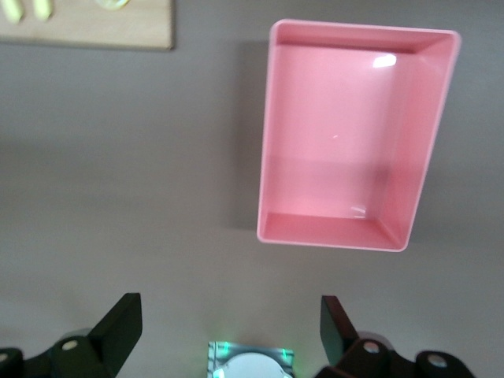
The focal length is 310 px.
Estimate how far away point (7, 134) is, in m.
0.556
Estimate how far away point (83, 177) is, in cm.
57.6
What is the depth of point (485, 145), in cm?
52.2
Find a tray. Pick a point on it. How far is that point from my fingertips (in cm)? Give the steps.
Where the fingertips would meet: at (233, 301), depth ≈ 16.4 cm
Tray: at (356, 92), depth ≈ 50.6 cm
Ahead = object depth − fingertip depth = 50.6 − 16.4 = 34.2 cm
Right of the fingertips ≈ 18.1 cm
Down from the fingertips ≈ -22.3 cm
Straight-line distance = √(ahead² + right² + down²) = √(34.2² + 18.1² + (-22.3)²) = 44.7 cm
